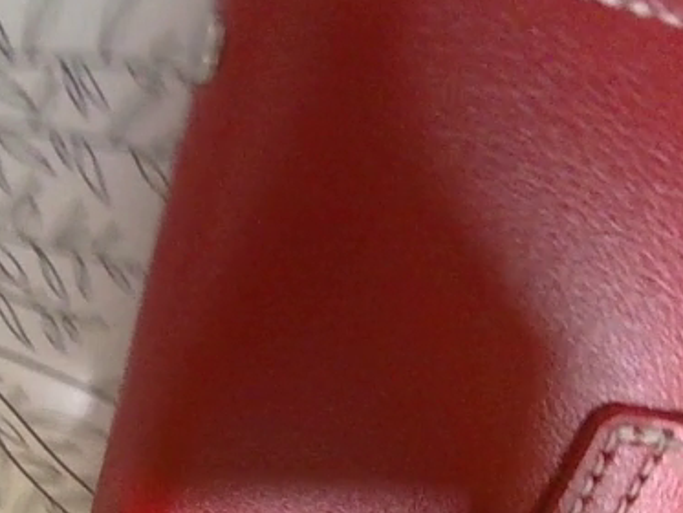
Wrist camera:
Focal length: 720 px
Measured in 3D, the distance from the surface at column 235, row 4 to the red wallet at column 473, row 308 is 40 mm.
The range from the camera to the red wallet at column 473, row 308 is 80 mm.
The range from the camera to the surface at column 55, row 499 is 90 mm.
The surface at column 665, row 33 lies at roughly 73 mm from the camera.
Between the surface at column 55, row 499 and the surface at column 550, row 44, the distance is 80 mm.
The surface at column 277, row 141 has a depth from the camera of 73 mm.
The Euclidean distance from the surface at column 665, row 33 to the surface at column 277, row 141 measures 39 mm.
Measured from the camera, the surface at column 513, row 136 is 75 mm away.
